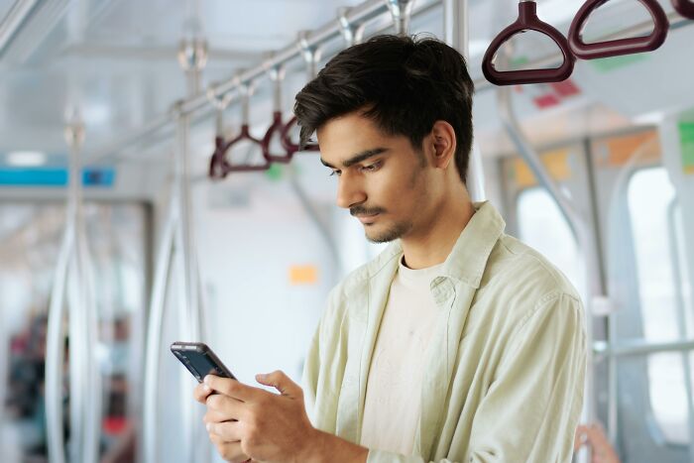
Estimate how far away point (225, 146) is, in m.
2.775
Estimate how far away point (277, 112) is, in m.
2.564
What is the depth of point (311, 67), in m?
2.357
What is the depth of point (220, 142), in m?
2.875
